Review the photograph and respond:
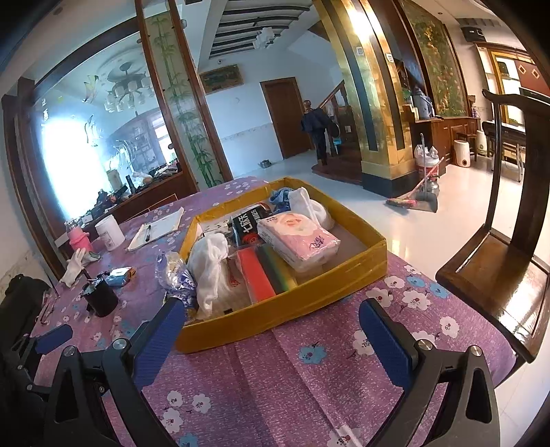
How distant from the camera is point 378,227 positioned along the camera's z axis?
5.124ft

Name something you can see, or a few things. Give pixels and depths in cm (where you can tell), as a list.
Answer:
- black packet (249,220): 28.9 cm
- wooden chair (498,268)
- black cup (100,297): 27.2 cm
- pink tissue pack (296,237): 21.0 cm
- yellow cardboard tray (285,309): 17.5 cm
- red sponge (254,275): 20.7 cm

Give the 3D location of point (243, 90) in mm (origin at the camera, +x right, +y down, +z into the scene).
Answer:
(-616, -3308, 3900)

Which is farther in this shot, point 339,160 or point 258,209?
point 339,160

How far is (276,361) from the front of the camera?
15.5cm

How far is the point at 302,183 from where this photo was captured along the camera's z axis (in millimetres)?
387

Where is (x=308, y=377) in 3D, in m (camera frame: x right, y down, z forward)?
(0.029, 0.106, 0.133)

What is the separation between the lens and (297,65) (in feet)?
12.85

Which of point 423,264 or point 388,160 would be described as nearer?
point 423,264

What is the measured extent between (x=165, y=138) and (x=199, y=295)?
1.43 metres

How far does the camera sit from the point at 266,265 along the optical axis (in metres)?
0.21

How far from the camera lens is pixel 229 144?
425.8 centimetres

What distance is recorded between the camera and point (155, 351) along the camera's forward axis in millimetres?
70

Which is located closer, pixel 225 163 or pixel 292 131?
pixel 225 163

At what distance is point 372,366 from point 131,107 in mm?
3540

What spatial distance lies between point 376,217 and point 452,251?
76.7cm

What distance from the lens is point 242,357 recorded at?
16.8 centimetres

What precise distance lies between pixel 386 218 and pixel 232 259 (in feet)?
5.78
